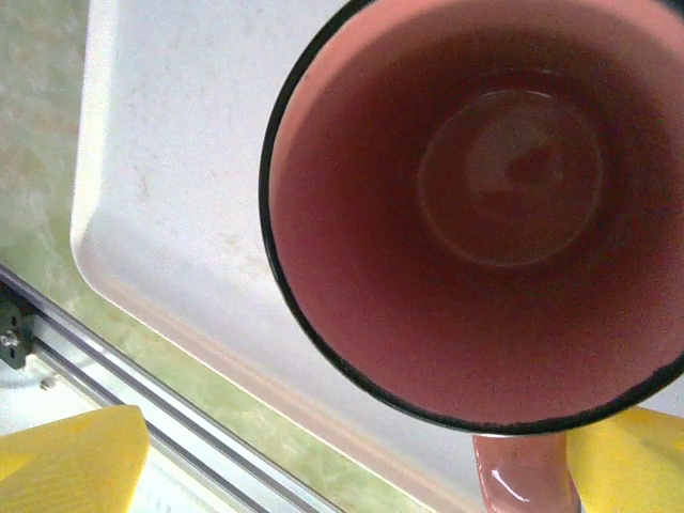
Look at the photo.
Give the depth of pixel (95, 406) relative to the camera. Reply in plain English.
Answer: It's roughly 349 millimetres from the lens.
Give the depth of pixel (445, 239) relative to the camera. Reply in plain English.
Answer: It's roughly 195 millimetres from the lens.
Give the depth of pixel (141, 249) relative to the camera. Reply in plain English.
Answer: It's roughly 278 millimetres from the lens.
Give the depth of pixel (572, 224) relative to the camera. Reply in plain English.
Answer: It's roughly 176 millimetres from the lens.
